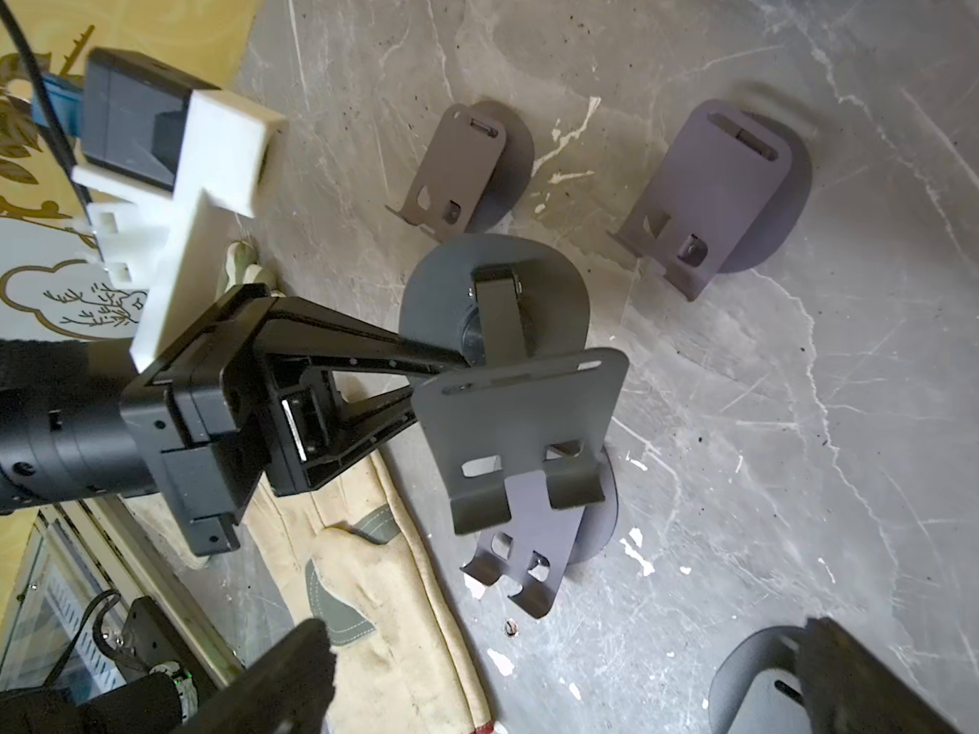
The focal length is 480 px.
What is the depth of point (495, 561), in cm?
29.1
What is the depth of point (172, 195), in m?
0.141
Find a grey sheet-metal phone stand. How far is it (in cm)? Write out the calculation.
Position in the image: (720, 204)
Opposite edges: (661, 164), (782, 241)
Apparent size = √((782 - 661)² + (241 - 164)²) = 143 px
True size ≈ 7.5 cm
Distance from the camera = focal length × true size / apparent size = 480 × 7.5 / 143 = 25.2 cm
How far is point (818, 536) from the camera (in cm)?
23.9
